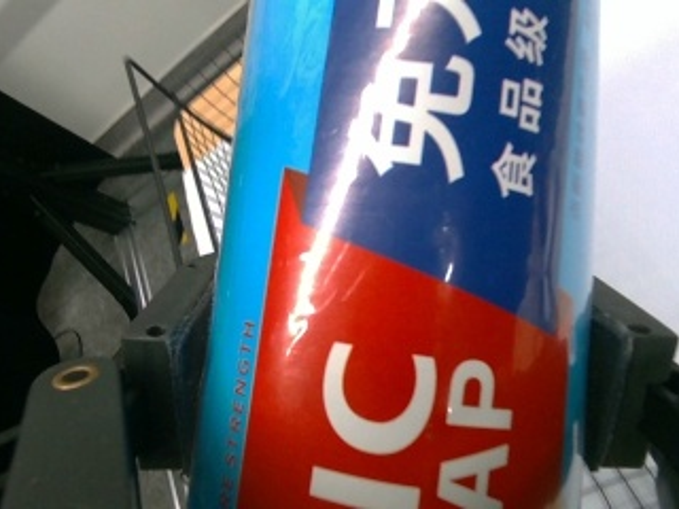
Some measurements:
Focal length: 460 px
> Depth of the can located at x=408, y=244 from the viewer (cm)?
approx. 6.0 centimeters
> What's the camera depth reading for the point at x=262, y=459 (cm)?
approx. 6.2 centimeters
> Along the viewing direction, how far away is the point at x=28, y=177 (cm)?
approx. 118.5 centimeters
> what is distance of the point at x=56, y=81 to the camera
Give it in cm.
approx. 119.6 centimeters
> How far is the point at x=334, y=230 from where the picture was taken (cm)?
approx. 6.1 centimeters
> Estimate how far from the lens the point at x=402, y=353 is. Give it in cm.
approx. 5.9 centimeters
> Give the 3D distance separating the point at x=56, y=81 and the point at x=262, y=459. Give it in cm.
approx. 144.1 centimeters
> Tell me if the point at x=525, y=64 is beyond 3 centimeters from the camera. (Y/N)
Y
